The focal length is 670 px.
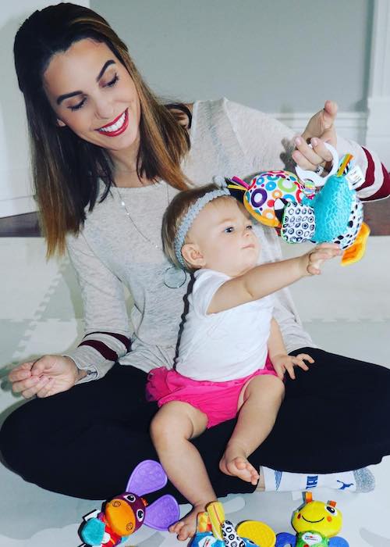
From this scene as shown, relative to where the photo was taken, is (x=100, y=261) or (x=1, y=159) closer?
(x=100, y=261)

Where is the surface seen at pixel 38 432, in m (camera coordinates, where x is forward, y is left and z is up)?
(1.10, 0.25, -0.26)

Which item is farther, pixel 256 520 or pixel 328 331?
pixel 328 331

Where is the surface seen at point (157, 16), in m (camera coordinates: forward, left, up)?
(2.85, 0.16, 1.09)

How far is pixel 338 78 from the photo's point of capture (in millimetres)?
2906

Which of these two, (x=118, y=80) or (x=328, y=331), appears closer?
(x=118, y=80)

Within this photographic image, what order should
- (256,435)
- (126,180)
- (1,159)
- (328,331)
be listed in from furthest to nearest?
(1,159) > (328,331) > (126,180) > (256,435)

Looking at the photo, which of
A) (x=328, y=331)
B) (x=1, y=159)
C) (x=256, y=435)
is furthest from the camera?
(x=1, y=159)

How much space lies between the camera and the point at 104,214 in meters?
1.27

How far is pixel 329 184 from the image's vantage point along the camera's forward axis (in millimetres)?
920

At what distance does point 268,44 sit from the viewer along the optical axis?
9.39 ft

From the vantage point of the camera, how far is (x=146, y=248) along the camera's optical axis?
4.11ft

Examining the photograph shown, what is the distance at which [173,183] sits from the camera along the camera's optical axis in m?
1.21

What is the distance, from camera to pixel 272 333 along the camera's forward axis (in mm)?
1205

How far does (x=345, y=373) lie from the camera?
44.5 inches

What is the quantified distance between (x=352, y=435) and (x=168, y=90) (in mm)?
2213

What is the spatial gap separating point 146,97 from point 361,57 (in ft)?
6.47

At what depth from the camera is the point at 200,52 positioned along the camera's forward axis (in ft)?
9.50

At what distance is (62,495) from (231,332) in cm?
45

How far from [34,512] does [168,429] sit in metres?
0.32

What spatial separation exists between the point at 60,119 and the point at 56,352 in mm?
784

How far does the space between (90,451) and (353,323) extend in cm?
95

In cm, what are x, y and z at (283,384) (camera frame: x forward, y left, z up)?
(116, -15, -19)
